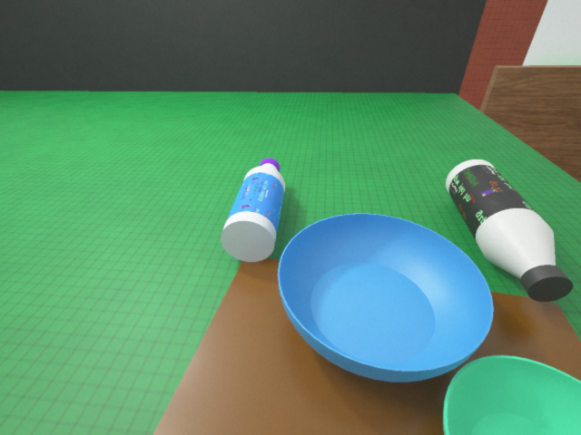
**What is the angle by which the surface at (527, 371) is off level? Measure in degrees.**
69

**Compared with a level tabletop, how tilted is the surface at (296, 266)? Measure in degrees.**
56

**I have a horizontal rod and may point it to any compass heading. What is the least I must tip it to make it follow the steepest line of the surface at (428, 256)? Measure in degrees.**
58

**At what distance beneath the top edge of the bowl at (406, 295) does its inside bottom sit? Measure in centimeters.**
4

